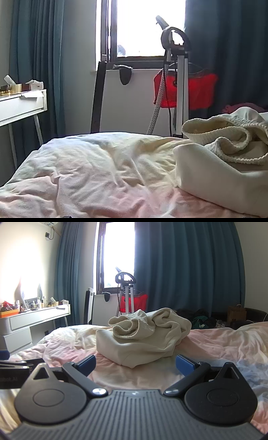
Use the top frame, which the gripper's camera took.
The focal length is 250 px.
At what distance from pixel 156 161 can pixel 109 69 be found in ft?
4.892

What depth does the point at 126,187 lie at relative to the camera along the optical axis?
1.518 ft

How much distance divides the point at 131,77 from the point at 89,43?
0.446 meters

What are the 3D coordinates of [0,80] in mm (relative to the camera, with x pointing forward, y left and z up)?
(1872, 1087, 277)

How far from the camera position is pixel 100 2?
1.901 meters

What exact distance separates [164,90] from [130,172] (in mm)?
833

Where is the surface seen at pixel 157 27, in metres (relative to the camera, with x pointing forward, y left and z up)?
(1.859, -0.164, 0.628)

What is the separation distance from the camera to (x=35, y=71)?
1941mm

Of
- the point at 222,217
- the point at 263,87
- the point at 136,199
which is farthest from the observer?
the point at 263,87

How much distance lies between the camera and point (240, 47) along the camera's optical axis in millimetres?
1584

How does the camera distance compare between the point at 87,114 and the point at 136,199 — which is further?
the point at 87,114

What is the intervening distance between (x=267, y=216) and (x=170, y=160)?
285 millimetres

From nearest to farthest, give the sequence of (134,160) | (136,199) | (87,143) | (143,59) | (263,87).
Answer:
(136,199) → (134,160) → (87,143) → (263,87) → (143,59)

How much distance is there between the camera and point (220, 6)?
1565mm

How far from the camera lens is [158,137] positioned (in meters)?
0.714

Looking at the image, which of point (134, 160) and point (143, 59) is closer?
point (134, 160)

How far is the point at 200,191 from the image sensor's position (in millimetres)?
409

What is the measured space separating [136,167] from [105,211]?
0.574 ft

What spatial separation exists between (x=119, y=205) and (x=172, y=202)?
0.306 ft

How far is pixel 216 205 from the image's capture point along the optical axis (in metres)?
0.392

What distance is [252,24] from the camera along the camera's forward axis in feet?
5.044

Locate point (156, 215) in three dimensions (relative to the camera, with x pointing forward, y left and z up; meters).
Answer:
(0.377, -0.034, -0.168)

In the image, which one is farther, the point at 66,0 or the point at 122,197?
the point at 66,0
